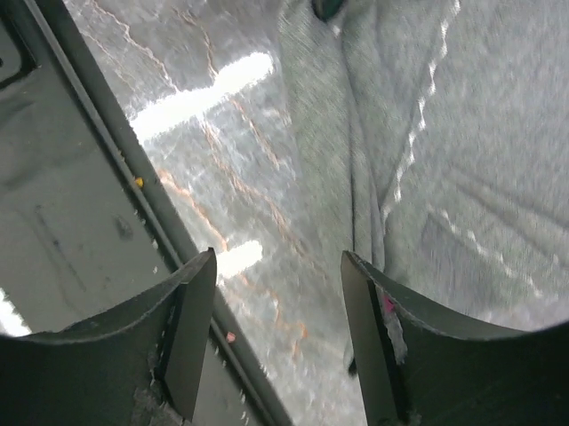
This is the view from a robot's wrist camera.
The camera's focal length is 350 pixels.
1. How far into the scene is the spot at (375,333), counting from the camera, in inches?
About 3.9 in.
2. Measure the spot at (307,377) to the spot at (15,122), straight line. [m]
I'd say 0.264 m.
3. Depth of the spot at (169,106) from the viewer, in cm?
It's 22.0 cm away.
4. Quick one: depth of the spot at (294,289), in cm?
Around 24.4 cm.
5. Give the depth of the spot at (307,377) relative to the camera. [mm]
Around 258 mm.
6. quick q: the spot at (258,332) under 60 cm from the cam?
Yes
